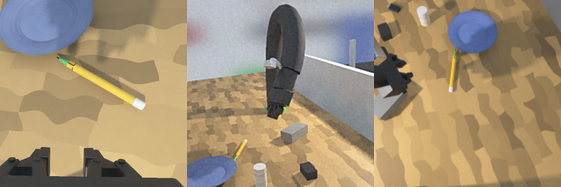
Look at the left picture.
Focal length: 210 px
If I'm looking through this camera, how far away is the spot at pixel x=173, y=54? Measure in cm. Roughly 29.3cm
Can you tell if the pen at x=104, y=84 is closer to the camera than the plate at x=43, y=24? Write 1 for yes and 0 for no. 1
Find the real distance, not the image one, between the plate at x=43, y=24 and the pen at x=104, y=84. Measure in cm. Roughly 14.7cm
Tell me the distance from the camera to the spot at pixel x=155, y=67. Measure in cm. Roughly 28.7cm
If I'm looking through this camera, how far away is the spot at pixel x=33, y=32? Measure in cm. Roughly 32.3cm
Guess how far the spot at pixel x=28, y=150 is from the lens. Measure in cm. Roughly 25.3cm
